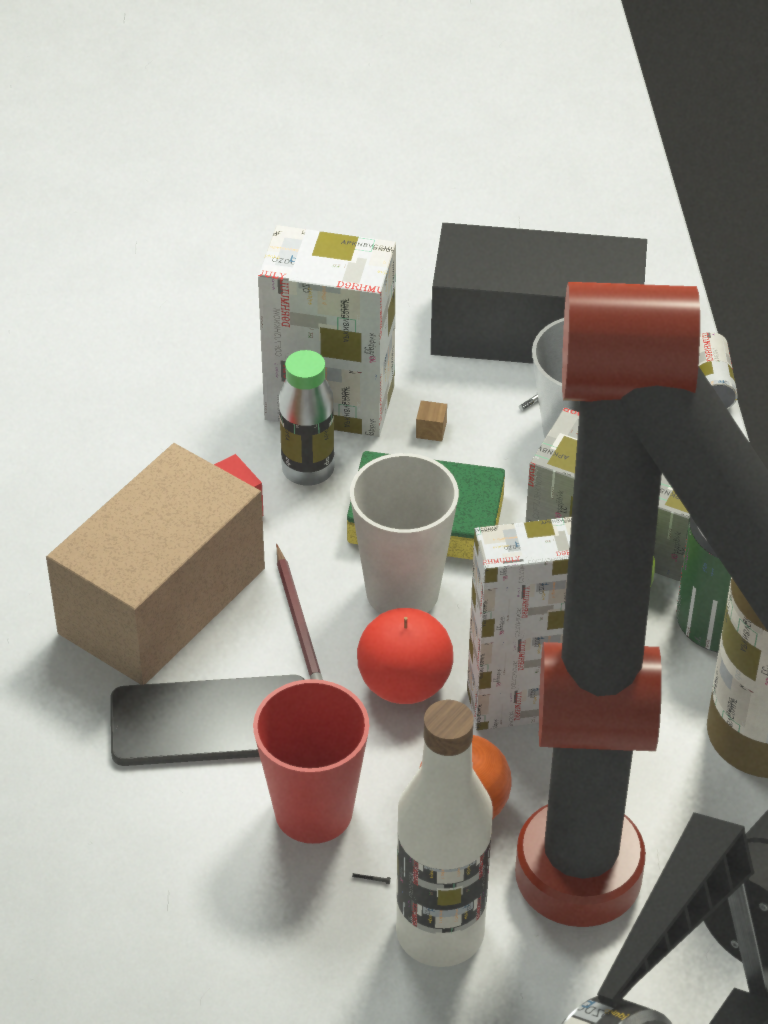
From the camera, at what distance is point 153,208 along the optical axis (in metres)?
2.103

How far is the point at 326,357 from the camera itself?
185.7 cm

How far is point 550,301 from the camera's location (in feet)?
6.286

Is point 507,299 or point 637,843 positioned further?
point 507,299

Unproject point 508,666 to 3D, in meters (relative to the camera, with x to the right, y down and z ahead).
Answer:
(0.087, 0.109, 1.660)

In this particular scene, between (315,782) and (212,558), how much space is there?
0.231 meters

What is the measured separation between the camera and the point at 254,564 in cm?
179.6

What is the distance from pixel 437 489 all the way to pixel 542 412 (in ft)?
0.564

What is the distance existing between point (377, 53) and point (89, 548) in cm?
74.8

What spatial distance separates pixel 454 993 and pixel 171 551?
0.381 metres

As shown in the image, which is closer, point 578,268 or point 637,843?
point 637,843

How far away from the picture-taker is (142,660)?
171.6 centimetres

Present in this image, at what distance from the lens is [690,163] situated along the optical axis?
11.341 feet

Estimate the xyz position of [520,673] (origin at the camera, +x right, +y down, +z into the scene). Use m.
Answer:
(0.096, 0.114, 1.668)

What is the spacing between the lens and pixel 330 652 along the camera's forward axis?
1.759 m

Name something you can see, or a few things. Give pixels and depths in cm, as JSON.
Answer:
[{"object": "box", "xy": [514, 617], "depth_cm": 162.1}, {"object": "pencil", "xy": [298, 616], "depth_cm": 177.2}]

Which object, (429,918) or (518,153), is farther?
(518,153)

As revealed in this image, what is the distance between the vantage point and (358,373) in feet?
6.110
